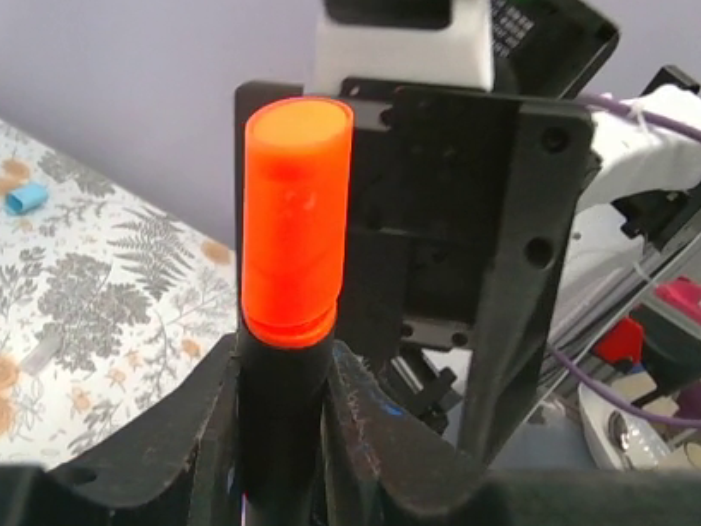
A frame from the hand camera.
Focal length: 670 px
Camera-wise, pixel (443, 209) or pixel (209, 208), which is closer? Pixel (443, 209)
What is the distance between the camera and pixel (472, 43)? 8.4 inches
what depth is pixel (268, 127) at 3.8 inches
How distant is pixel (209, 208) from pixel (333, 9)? 26.0 inches
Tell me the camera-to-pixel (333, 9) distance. 8.1 inches
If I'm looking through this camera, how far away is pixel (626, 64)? 28.6 inches
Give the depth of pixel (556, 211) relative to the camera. 7.8 inches
